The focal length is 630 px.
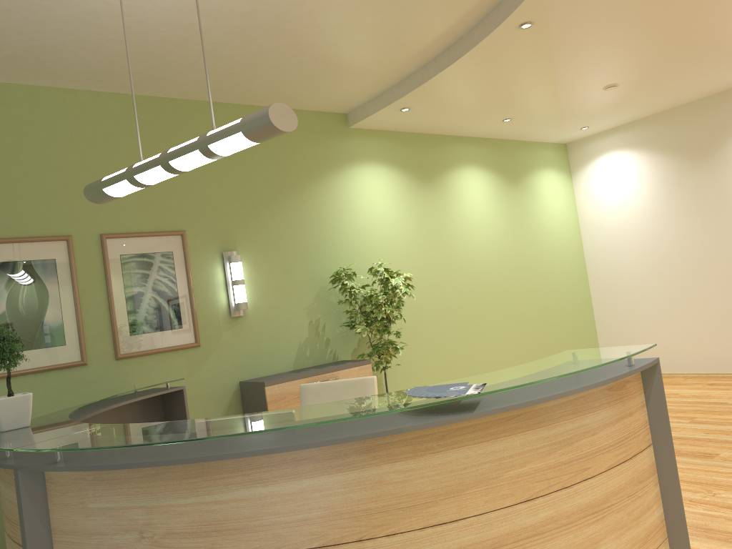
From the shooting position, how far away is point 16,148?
15.5ft

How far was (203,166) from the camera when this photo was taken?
5.61 m

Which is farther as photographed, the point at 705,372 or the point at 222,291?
the point at 705,372

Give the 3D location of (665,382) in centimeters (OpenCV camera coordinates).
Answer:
(371, 134, 787)

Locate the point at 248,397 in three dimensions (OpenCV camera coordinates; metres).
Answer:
(-1.01, 1.06, 5.42)

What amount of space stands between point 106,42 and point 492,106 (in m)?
3.89

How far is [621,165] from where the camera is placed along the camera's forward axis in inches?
333

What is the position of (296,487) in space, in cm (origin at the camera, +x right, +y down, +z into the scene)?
(-22, 69, 204)

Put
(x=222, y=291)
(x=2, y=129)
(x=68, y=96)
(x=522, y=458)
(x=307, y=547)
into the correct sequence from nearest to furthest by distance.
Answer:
(x=307, y=547)
(x=522, y=458)
(x=2, y=129)
(x=68, y=96)
(x=222, y=291)

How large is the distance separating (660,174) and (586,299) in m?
1.94

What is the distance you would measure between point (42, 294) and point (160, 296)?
88cm

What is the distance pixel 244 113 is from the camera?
19.5ft

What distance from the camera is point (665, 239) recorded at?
8076 mm

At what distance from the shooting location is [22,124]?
15.6ft

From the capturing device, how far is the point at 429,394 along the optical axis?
219 cm

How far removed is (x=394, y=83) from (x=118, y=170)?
103 inches

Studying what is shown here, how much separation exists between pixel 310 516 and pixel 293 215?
4.33 m

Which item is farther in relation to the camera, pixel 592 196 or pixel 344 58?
pixel 592 196

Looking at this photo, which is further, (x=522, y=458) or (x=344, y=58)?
(x=344, y=58)

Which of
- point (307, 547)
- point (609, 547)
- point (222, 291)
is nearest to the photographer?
point (307, 547)

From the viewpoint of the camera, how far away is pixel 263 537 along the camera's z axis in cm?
204

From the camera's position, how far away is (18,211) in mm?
4670

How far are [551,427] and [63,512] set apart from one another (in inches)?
70.2
